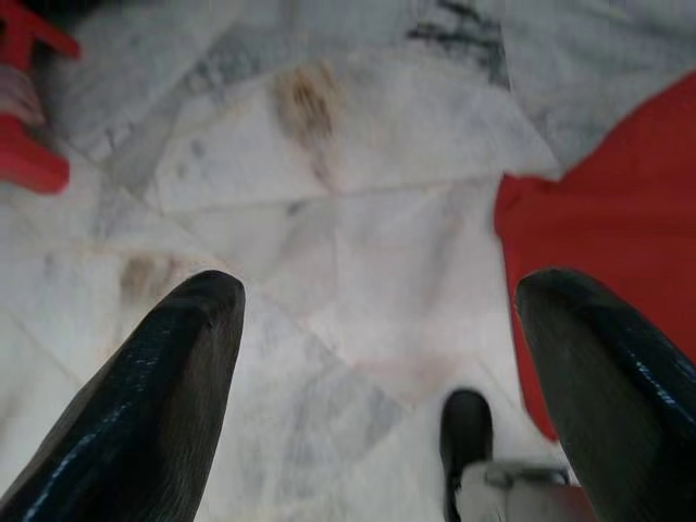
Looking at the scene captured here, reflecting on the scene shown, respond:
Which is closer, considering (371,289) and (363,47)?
(371,289)

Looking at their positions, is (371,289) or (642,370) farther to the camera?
(371,289)

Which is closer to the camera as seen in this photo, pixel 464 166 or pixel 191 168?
pixel 464 166

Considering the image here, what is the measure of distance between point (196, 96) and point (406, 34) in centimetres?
41.1

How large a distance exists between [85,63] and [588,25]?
0.97 m

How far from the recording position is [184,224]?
30.68 inches

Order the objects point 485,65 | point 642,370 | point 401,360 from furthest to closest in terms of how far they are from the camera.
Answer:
point 485,65, point 401,360, point 642,370

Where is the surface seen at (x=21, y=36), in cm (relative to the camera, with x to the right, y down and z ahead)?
(-58.3, -40.3, 78.4)

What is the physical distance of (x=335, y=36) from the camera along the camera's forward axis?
819 millimetres

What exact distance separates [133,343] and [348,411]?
620 mm

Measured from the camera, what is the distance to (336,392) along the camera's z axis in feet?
2.15

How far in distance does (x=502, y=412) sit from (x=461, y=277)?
20.0 cm

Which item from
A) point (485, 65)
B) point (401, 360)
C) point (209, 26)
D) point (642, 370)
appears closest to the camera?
point (642, 370)

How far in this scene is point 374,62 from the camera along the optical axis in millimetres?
789

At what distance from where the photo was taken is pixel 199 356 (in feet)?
0.23

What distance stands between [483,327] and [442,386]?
0.10m

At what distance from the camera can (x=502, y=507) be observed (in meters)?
0.35

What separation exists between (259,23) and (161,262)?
498mm

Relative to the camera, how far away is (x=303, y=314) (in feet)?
2.27

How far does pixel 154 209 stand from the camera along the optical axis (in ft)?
2.64

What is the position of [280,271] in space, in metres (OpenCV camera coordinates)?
(-0.111, 0.016, 0.716)

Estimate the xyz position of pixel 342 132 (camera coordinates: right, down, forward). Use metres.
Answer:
(-0.011, -0.226, 0.764)

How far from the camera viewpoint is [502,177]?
672 millimetres
